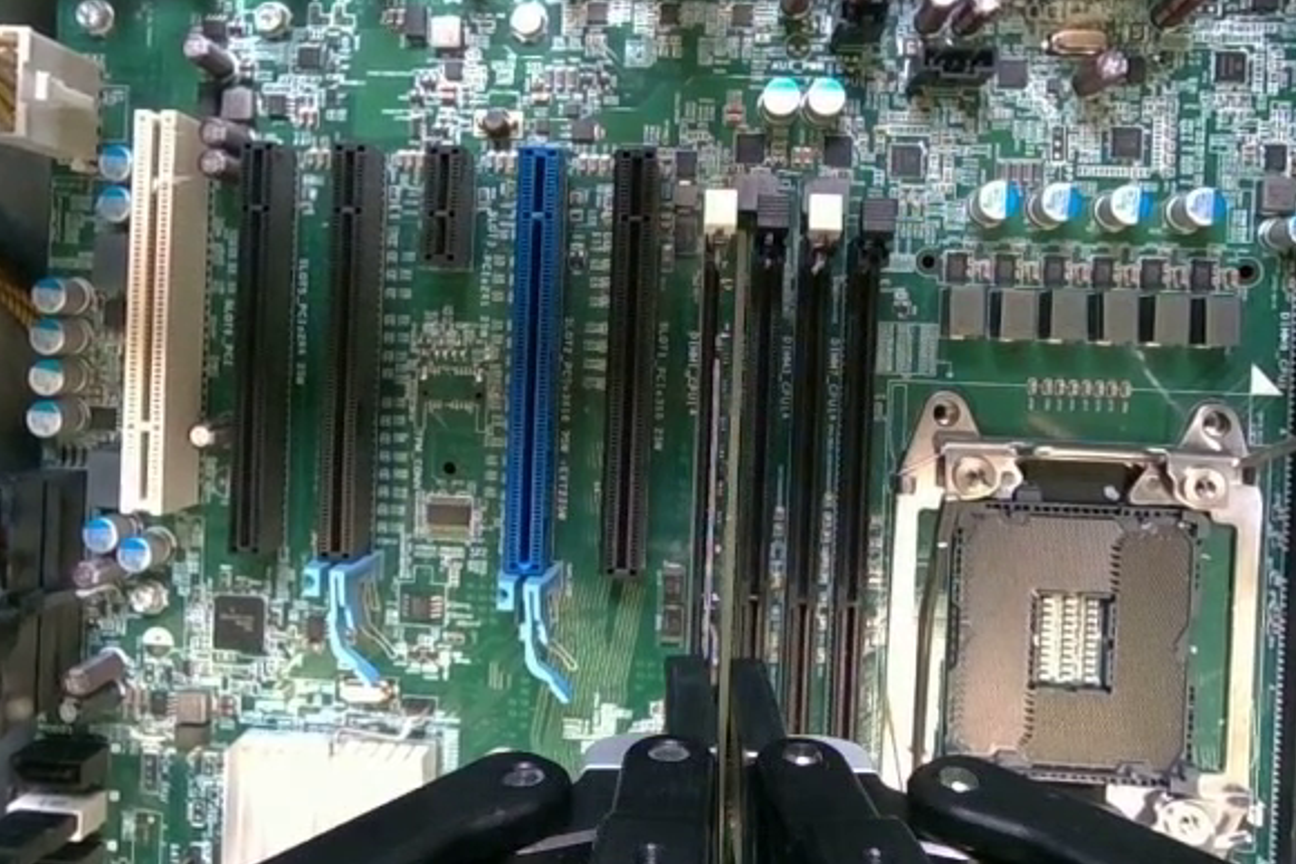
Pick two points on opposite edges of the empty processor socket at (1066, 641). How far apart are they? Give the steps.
True size: about 4.8 cm
Edge pixels: (950, 637), (1180, 646)
Size in pixels = sqrt((1180 - 950)^2 + (646 - 637)^2) = 230 px
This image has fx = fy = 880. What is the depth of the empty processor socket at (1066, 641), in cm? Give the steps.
Distance from the camera = focal length * true size / size in pixels = 880 * 4.8 / 230 = 18.4 cm
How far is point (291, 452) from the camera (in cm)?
19.7
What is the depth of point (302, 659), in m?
0.198
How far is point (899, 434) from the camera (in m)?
0.189
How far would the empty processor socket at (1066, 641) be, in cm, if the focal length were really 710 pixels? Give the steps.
Distance from the camera = focal length * true size / size in pixels = 710 * 4.8 / 230 = 14.8 cm
